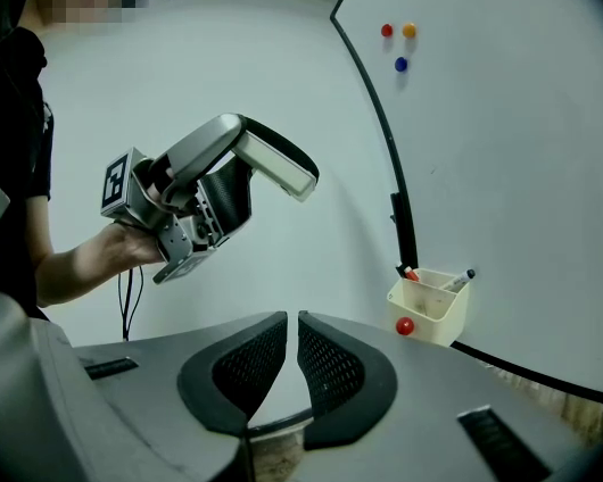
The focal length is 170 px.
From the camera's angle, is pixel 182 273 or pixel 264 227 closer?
pixel 182 273

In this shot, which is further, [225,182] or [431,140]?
[431,140]

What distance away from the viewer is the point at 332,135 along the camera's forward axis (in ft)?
2.592

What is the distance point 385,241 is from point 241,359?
1003 millimetres

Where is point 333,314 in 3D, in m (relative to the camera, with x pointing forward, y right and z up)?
(0.820, 0.161, -0.364)

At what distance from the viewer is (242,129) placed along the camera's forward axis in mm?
123

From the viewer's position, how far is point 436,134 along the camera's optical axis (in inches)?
8.36

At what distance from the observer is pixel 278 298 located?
714mm

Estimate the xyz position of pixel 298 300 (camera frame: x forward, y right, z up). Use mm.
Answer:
(749, -12, -266)

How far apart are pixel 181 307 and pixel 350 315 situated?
0.789 metres

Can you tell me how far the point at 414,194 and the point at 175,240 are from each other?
38.4cm

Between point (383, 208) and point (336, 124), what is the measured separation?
0.541 meters

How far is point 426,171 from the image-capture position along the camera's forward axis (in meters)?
0.257

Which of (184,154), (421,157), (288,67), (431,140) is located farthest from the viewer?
(288,67)

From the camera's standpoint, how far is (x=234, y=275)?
64.6 centimetres

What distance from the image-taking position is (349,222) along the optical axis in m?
0.836

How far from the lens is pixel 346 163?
822mm

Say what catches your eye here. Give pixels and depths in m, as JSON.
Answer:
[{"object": "eraser", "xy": [280, 161], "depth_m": 0.133}]
